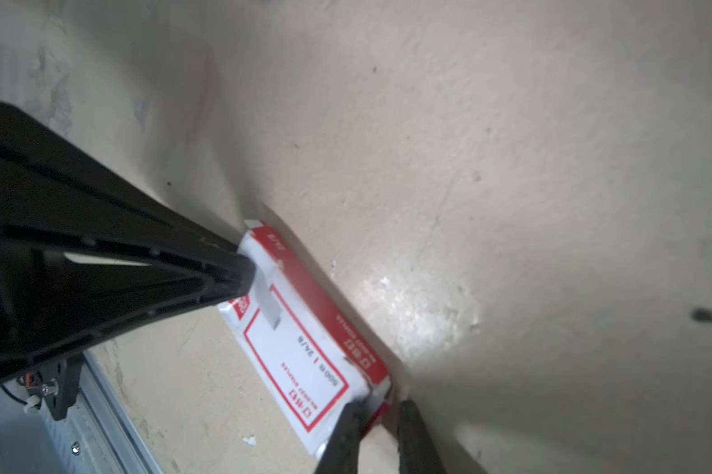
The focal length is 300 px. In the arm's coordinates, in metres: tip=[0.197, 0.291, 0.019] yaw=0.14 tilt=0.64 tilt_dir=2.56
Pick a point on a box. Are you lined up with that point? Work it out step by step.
Box: at (318, 365)
Spot straight below the gripper: (383, 417)
Gap right in the image ≈ -0.022 m
Gap up in the image ≈ 0.013 m
Image right, in the arm's axes = (cos(yaw), sin(yaw)) = (cos(0.14), sin(0.14)) = (0.990, 0.140)
Image up, in the arm's axes = (-sin(yaw), cos(yaw)) = (-0.140, 0.990)
Move = gap right × image right + gap up × image up = -0.022 × (0.990, 0.140) + 0.013 × (-0.140, 0.990) = (-0.024, 0.010) m
Goal = tip + move = (0.197, 0.291) + (-0.024, 0.010) = (0.173, 0.301) m
Distance to move = √((-0.024)² + 0.010²) = 0.026 m
Lined up (within 0.02 m)? 0.026 ≥ 0.02, so no
